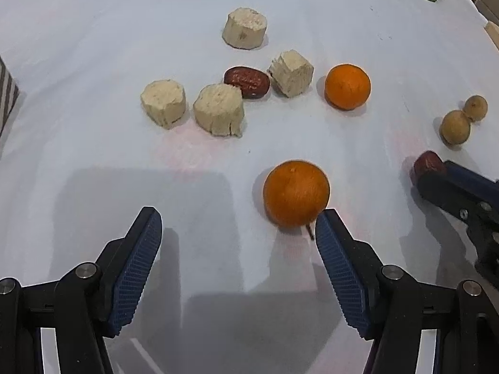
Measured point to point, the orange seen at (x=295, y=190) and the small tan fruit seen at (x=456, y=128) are 0.152 m apart.
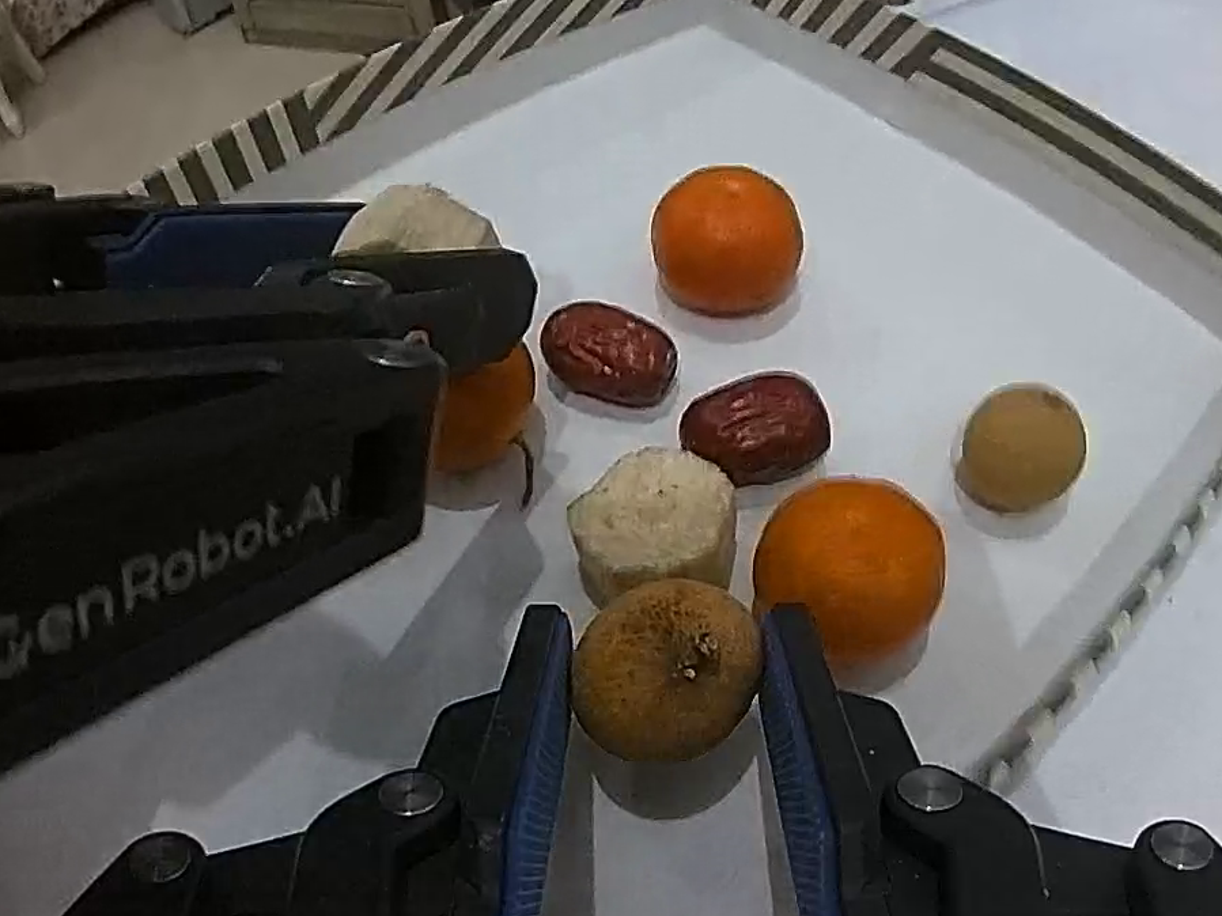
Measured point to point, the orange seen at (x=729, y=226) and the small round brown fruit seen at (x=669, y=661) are 0.099 m apart.
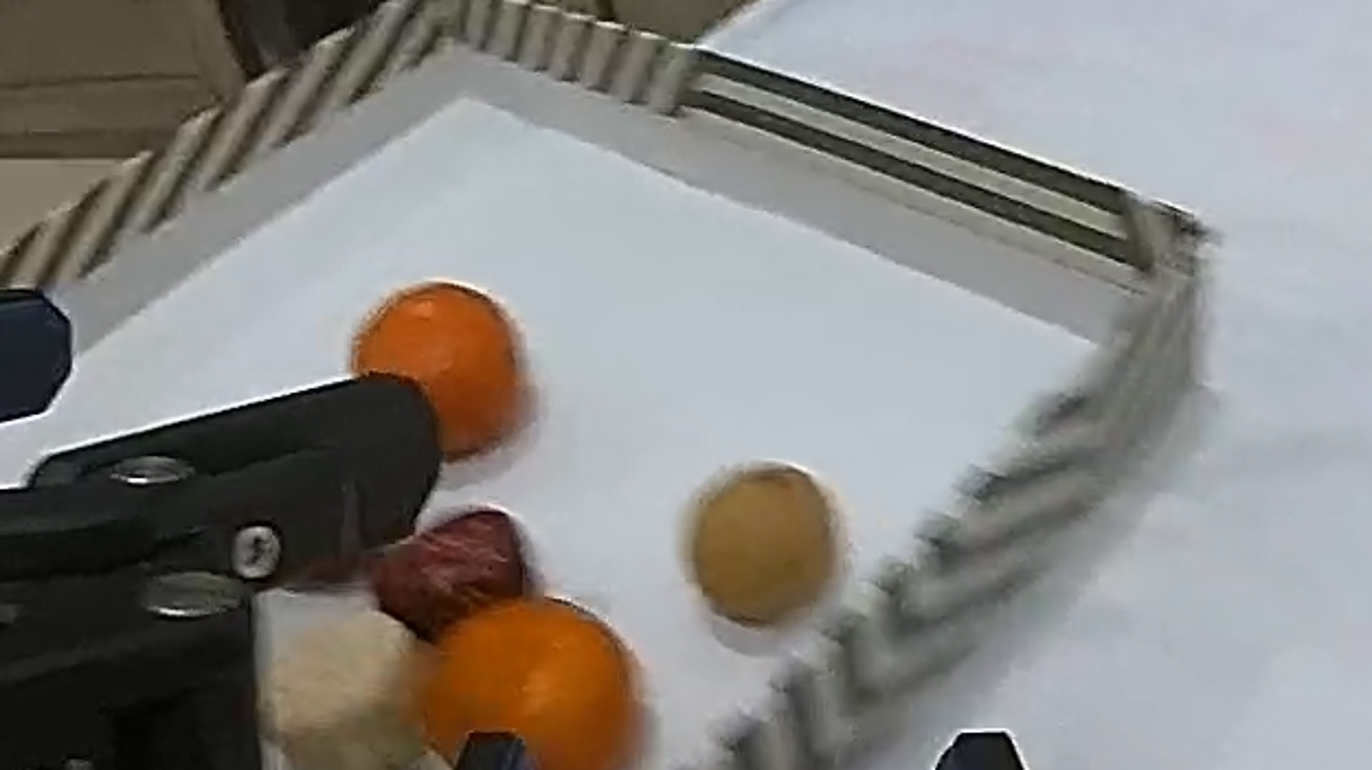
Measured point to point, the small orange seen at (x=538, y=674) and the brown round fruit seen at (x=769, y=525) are 0.044 m apart.
